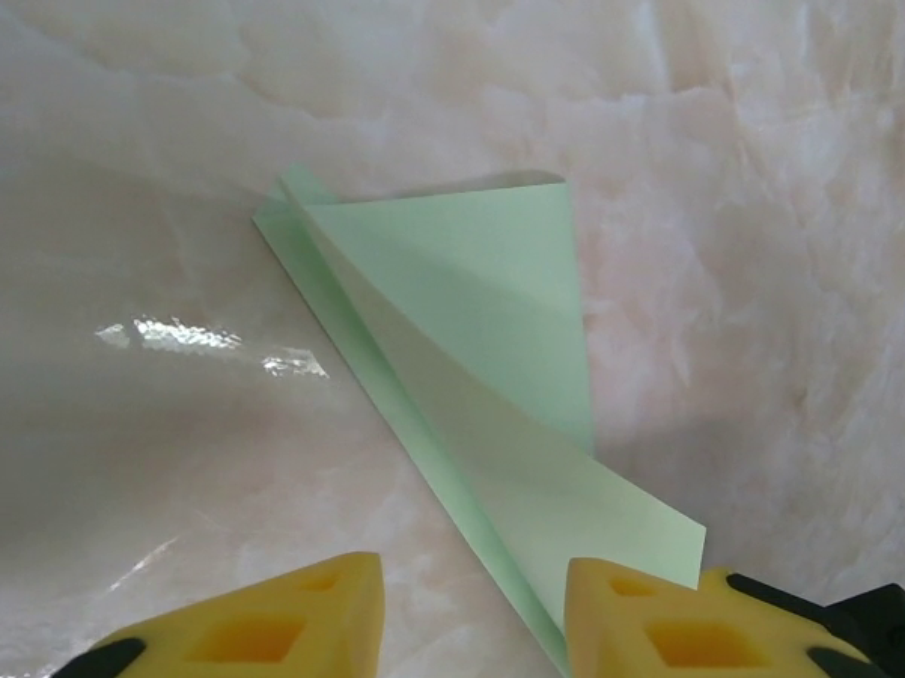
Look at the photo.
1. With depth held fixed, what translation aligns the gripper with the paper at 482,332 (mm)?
right 1 mm; up 17 mm
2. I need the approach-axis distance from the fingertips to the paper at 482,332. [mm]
around 63 mm
